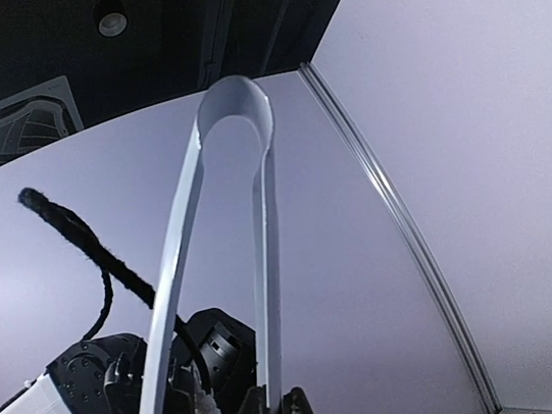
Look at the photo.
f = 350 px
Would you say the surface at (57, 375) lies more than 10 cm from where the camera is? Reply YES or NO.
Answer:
YES
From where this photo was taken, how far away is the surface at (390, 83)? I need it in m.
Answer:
around 0.627 m
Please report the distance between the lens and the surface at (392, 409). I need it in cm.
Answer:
around 55.5 cm
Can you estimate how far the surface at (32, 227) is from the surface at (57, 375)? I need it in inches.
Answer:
around 16.6 in
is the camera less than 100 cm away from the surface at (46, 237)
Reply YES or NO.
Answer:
YES
